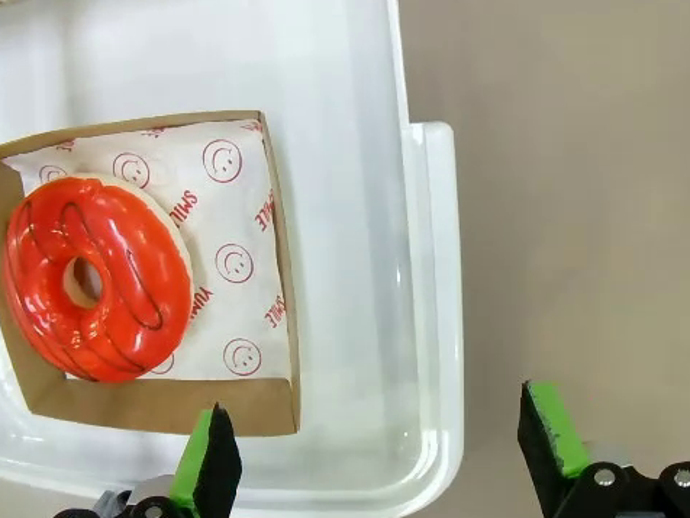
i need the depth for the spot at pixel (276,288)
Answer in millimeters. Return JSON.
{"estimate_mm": 226}
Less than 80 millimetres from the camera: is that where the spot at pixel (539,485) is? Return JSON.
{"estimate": false}
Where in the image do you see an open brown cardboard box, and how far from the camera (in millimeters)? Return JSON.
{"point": [160, 409], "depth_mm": 228}
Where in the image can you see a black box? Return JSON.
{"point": null}
